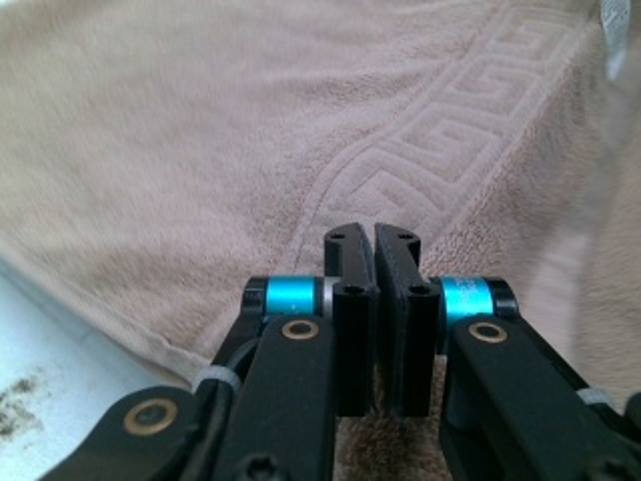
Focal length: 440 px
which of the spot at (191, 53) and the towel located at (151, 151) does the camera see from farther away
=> the spot at (191, 53)
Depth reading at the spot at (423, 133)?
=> around 0.204 m
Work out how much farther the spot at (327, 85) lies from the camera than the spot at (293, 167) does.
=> around 0.033 m
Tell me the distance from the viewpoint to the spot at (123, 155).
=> around 0.204 m
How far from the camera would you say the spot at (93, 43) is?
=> around 0.243 m
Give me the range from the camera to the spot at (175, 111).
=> around 0.221 m
